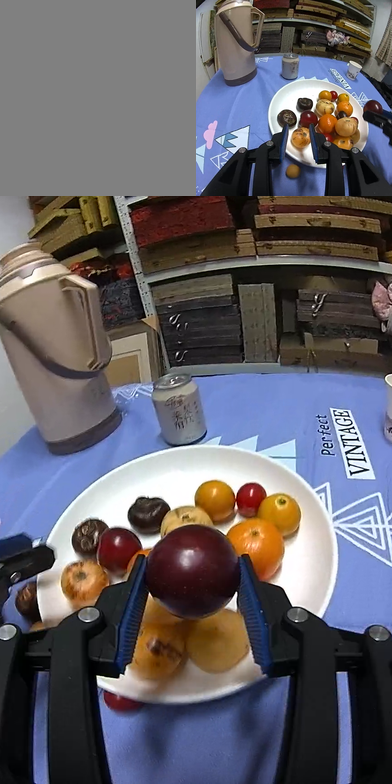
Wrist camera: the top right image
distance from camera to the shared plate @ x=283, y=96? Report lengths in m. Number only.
0.24
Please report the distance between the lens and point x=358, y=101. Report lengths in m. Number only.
0.29
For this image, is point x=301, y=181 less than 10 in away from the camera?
Yep.
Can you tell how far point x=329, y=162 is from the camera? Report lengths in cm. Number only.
5
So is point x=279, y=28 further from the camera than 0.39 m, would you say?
Yep.
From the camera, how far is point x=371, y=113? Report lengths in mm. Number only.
102
